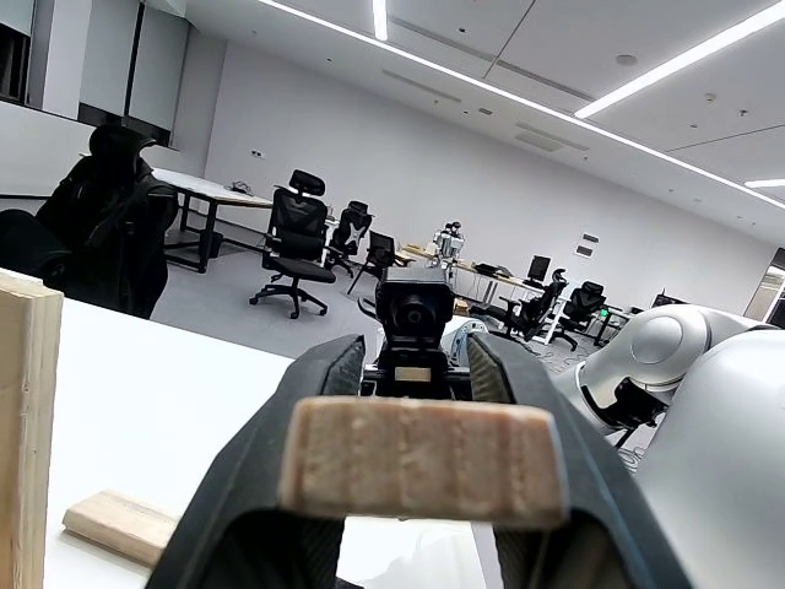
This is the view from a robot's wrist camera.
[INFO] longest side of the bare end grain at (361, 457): 41 mm
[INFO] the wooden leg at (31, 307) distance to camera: 166 mm
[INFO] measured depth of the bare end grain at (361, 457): 53 mm
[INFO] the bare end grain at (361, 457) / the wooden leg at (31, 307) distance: 200 mm
